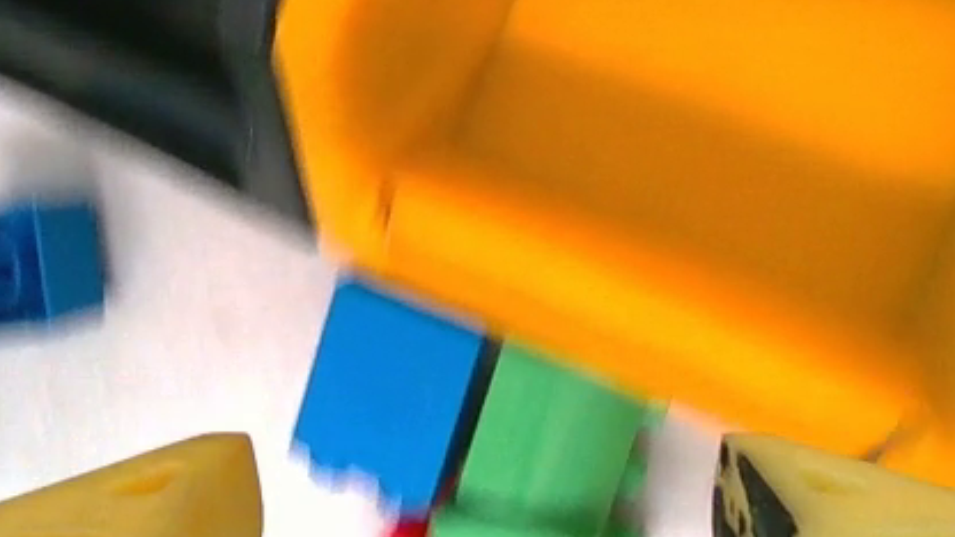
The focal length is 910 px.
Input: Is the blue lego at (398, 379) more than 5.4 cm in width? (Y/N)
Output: N
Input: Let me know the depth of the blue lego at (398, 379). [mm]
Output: About 177 mm.
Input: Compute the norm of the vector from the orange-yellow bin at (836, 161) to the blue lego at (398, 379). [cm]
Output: Around 9.8 cm.
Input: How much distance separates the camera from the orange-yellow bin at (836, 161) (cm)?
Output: About 18.1 cm.
